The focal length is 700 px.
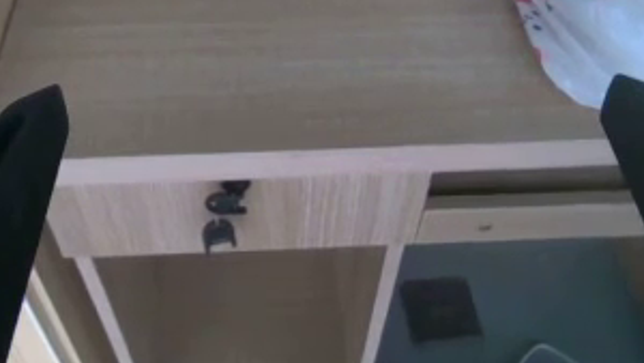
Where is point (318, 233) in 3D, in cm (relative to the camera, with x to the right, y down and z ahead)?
(-0.5, 4.0, 55.7)

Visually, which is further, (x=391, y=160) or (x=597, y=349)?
(x=597, y=349)

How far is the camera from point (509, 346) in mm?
1105

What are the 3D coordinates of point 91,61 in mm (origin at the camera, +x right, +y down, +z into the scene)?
(-169, -87, 495)

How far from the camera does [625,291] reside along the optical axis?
3.846ft

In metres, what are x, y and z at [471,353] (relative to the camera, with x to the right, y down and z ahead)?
(0.217, 0.255, 1.096)

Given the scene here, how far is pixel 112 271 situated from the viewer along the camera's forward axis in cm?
67.2

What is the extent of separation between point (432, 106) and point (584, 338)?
767 millimetres

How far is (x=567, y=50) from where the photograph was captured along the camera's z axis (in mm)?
482

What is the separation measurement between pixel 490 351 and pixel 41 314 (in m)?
0.710

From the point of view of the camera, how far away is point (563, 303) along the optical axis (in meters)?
1.150

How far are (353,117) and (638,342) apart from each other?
0.841 metres

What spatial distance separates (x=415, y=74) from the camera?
19.95 inches

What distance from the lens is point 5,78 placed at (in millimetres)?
480

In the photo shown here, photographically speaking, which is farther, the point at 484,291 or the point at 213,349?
the point at 484,291

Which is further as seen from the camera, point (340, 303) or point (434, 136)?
point (340, 303)

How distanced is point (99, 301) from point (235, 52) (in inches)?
11.08

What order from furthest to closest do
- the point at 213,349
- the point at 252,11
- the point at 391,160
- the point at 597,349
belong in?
1. the point at 597,349
2. the point at 213,349
3. the point at 252,11
4. the point at 391,160

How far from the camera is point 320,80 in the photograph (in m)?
0.497

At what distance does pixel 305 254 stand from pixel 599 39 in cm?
64.9

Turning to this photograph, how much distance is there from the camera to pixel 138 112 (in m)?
0.468

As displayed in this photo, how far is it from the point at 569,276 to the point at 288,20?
2.682ft

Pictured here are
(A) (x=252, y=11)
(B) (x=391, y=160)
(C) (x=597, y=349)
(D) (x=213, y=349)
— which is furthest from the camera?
(C) (x=597, y=349)
